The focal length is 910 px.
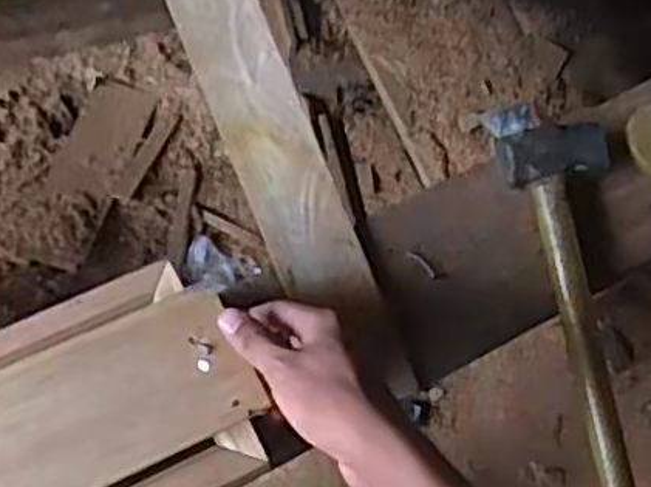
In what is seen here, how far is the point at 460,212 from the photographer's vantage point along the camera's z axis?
734 millimetres

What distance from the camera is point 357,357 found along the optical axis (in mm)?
705

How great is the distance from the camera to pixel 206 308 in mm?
582

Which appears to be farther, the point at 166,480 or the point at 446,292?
the point at 446,292

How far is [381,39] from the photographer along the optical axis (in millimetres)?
1048

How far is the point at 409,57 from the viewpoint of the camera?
1045 mm

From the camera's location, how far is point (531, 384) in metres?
1.38

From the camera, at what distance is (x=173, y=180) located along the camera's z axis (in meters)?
1.44

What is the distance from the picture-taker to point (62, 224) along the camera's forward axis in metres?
1.39

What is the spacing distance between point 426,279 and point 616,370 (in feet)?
2.66

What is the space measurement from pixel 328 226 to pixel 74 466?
26.9 centimetres

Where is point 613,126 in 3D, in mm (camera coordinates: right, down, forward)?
(241, -99, 756)

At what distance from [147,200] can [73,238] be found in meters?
0.12

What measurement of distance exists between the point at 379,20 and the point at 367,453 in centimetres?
66.9

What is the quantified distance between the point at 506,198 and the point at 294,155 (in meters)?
0.17

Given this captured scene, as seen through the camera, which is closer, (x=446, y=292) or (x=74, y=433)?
(x=74, y=433)

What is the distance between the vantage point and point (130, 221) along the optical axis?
4.721ft

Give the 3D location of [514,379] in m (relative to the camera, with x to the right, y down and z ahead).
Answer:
(0.294, 0.211, 1.383)

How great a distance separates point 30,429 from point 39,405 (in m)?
0.01

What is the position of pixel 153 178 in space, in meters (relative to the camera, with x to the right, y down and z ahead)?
(-0.255, -0.094, 1.441)
